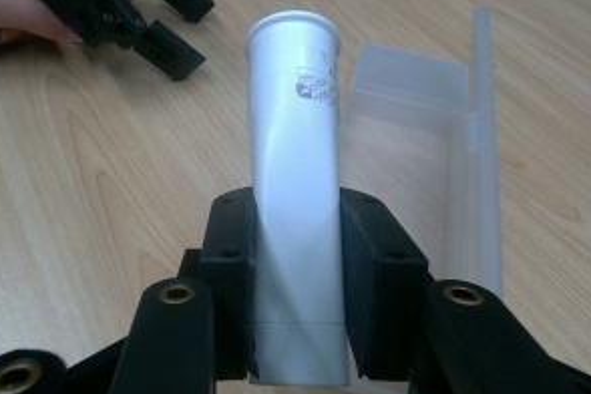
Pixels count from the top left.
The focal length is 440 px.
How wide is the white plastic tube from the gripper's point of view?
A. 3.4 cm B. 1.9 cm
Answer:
B.
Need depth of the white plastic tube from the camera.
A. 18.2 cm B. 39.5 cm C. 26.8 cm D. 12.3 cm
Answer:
D.
